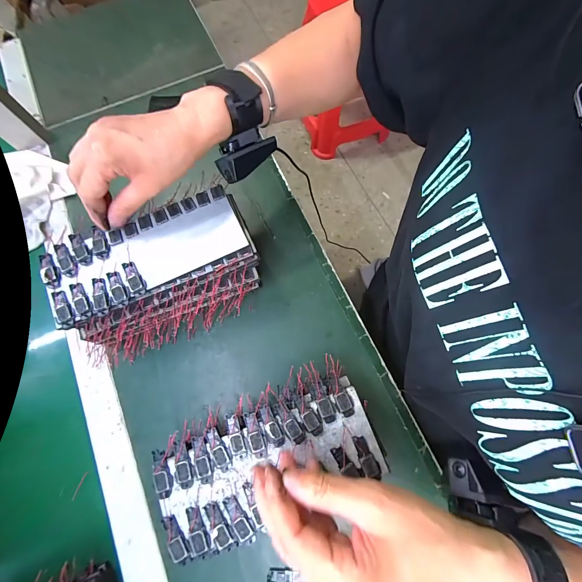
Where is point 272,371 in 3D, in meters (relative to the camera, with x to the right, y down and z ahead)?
(-0.022, 0.096, 0.343)

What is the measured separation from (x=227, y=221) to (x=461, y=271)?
22.2cm

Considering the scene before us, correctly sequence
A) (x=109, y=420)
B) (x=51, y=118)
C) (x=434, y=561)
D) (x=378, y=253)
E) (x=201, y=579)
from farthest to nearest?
(x=378, y=253)
(x=51, y=118)
(x=109, y=420)
(x=201, y=579)
(x=434, y=561)

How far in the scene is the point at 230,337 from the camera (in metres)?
0.354

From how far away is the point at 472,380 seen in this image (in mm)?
213

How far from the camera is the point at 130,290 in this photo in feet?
0.929

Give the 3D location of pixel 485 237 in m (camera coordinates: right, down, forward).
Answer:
(0.129, -0.036, 0.192)

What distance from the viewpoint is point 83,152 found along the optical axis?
0.786 ft

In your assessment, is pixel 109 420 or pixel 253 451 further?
pixel 109 420

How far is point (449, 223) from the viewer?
212mm

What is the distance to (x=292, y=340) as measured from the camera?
0.355 m

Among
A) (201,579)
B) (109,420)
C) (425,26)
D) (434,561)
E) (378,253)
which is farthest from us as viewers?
(378,253)

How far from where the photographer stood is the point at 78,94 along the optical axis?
1.475ft

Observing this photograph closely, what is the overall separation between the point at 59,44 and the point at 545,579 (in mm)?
849

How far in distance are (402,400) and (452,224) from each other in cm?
21.0

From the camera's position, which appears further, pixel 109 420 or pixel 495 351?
pixel 109 420

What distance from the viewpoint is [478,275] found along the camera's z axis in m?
0.198

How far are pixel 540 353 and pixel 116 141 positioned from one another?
34.0 centimetres

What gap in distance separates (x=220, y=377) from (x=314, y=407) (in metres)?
0.127

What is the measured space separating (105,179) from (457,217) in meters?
0.288

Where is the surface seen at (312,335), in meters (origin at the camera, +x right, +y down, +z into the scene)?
(0.026, 0.055, 0.355)

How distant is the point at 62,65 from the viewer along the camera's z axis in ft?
1.506
